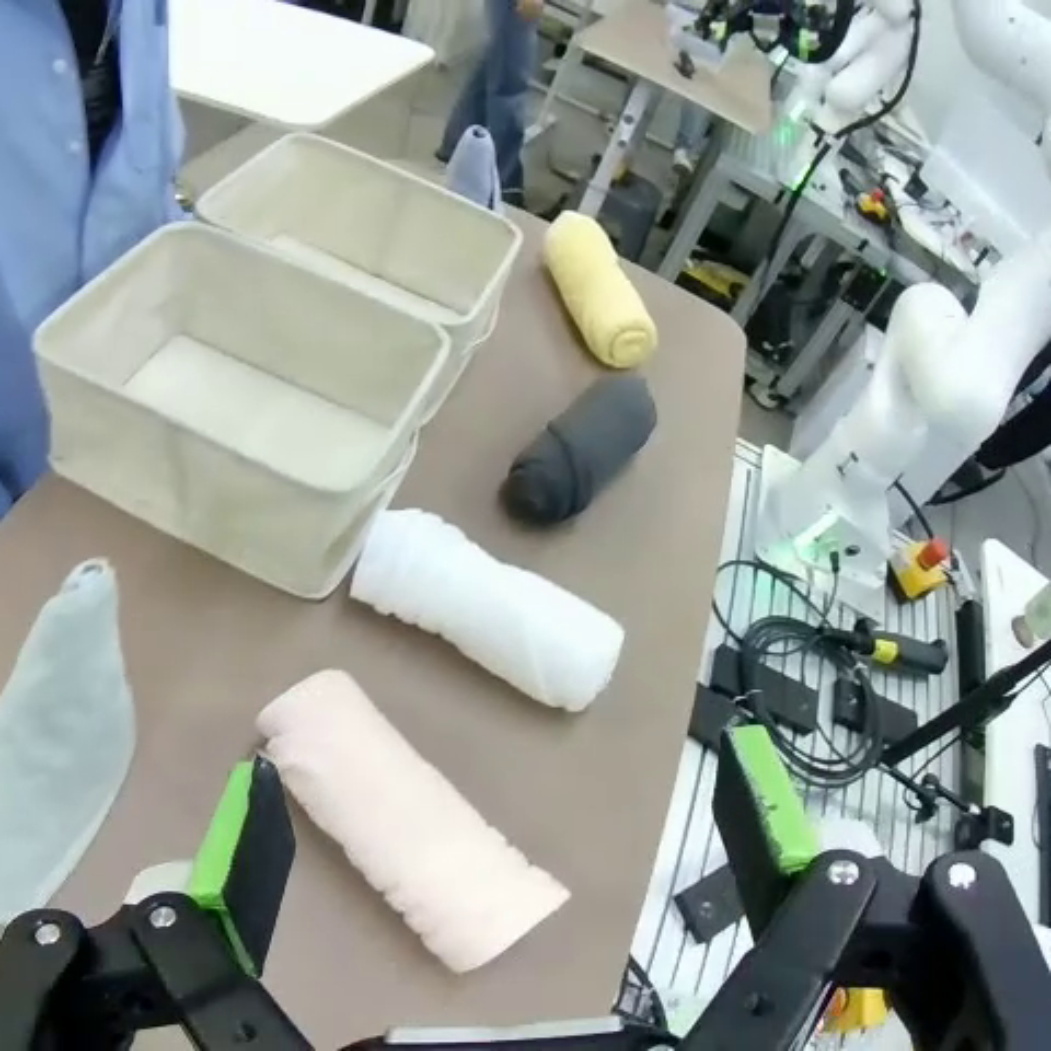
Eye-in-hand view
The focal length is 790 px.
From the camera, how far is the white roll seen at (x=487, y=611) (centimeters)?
Roughly 58.1 centimeters

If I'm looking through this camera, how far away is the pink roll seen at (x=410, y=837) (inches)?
Roughly 18.4 inches

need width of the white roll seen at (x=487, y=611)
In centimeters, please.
Roughly 7.7 centimeters

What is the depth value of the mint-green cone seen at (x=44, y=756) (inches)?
Roughly 15.5 inches

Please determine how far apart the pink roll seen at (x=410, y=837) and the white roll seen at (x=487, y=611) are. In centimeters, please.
Roughly 18.2 centimeters

